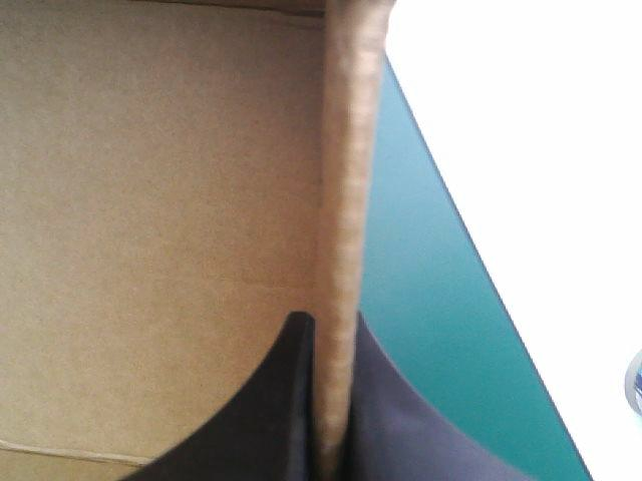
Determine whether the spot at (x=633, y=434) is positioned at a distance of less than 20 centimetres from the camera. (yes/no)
no
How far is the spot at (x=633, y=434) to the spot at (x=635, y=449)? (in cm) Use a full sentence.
The distance of the spot at (x=633, y=434) from the spot at (x=635, y=449) is about 0.9 centimetres.
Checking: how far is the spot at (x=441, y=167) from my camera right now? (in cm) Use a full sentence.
Along the camera's viewing axis, the spot at (x=441, y=167) is 25.9 centimetres out.
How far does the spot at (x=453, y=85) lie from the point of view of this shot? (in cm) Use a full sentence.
Judging by eye, the spot at (x=453, y=85) is 25.7 centimetres from the camera.
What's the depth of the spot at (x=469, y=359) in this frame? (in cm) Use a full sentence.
From the lens, the spot at (x=469, y=359) is about 26.5 centimetres away.
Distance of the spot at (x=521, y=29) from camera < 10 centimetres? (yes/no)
no
